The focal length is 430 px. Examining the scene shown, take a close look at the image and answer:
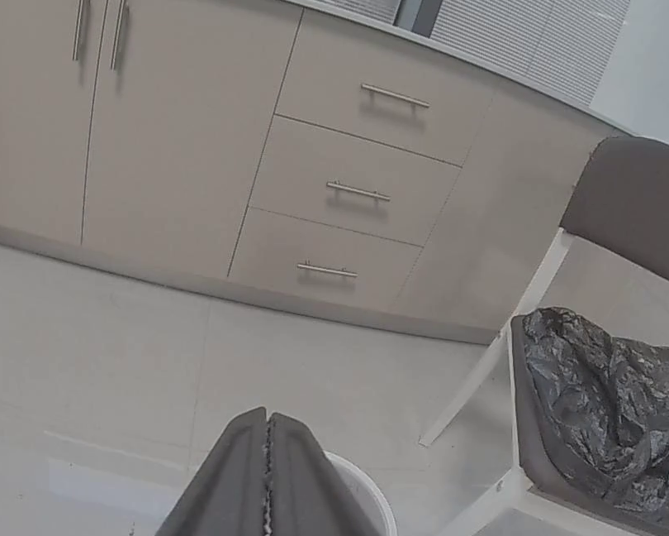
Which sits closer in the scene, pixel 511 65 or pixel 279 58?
pixel 279 58

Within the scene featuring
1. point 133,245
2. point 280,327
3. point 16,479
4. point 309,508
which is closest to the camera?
point 309,508

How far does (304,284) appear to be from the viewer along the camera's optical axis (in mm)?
1094

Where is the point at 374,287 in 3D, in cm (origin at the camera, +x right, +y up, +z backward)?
(10.5, -5.1, -113.4)

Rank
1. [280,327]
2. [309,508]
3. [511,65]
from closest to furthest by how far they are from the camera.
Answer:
1. [309,508]
2. [280,327]
3. [511,65]

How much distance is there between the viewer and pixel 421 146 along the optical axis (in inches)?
35.97

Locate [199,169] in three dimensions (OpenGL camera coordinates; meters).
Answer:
(-0.287, 0.208, -0.867)

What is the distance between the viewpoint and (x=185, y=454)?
2.521 ft

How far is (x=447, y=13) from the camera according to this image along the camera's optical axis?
1.18 m

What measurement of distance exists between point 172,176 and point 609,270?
1290mm

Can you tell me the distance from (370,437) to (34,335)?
2.591 ft

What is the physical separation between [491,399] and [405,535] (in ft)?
1.76

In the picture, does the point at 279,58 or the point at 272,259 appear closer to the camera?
the point at 279,58

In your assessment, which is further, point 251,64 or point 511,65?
point 511,65

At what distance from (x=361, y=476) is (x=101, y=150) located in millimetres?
790

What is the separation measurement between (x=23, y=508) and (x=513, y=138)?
47.59 inches

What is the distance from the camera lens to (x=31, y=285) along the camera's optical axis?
0.90m

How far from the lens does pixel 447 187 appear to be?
38.79 inches

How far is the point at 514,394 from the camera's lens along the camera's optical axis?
607 millimetres

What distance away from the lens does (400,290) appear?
1.15m

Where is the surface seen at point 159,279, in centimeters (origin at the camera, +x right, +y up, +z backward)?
(-46.3, -4.0, -108.5)

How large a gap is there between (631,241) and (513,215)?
16.39 inches

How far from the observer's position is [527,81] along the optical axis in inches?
33.75
